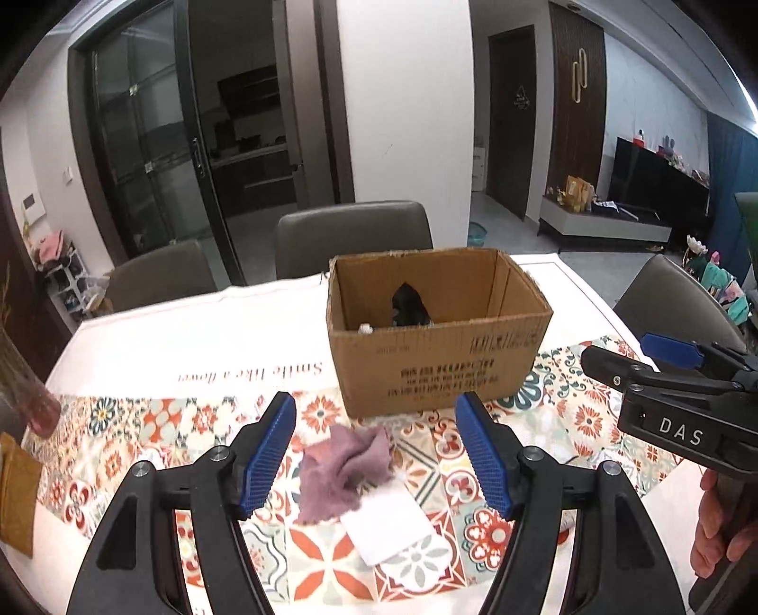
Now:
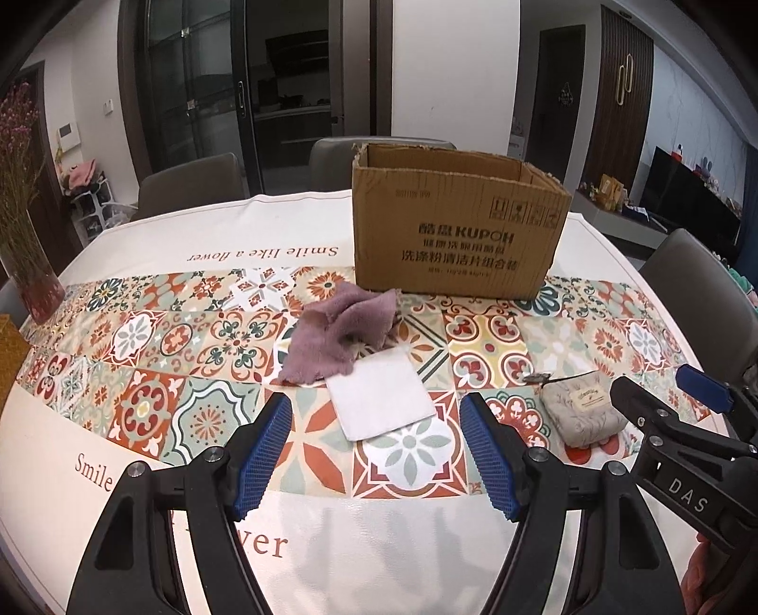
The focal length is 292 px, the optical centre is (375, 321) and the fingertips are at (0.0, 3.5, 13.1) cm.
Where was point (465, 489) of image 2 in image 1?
[464, 583]
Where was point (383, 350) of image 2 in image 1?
[384, 483]
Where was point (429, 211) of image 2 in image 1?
[410, 359]
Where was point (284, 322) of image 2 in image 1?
[289, 461]
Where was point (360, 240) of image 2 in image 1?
[345, 386]
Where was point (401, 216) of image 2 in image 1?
[383, 367]
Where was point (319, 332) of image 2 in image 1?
[324, 474]
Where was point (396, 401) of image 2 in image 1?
[400, 525]
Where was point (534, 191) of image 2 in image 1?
[514, 322]
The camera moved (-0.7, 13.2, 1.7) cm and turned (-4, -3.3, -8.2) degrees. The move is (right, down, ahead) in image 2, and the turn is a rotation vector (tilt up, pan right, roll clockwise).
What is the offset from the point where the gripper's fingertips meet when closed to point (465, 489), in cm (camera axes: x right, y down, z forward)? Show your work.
Match in image 1: (464, 583)
Lens distortion: too large to triangulate
Depth by eye ≈ 19.0 cm
Right of the camera ≈ 6.9 cm
Down from the camera ≈ 13.0 cm
From the fingertips = (right, down, depth) - fingertips = (6.9, 13.0, 19.0) - (0.0, 3.5, 13.1) = (6.9, 9.5, 5.9) cm
Would the fingertips close on that exact spot? no
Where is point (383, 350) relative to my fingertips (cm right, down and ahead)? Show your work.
Match in image 1: (384, 483)
Lens distortion: too large to triangulate
Depth by eye ≈ 27.9 cm
Right of the camera = (x - centre x) * depth / focal length = (383 - 375) * 27.9 / 292 = 0.8 cm
Down from the camera = (y - centre y) * depth / focal length = (350 - 321) * 27.9 / 292 = 2.8 cm
From the fingertips = (right, down, depth) - fingertips = (0.8, 2.8, 27.9) - (0.0, 3.5, 13.1) = (0.8, -0.7, 14.8) cm
Would the fingertips close on that exact spot? no
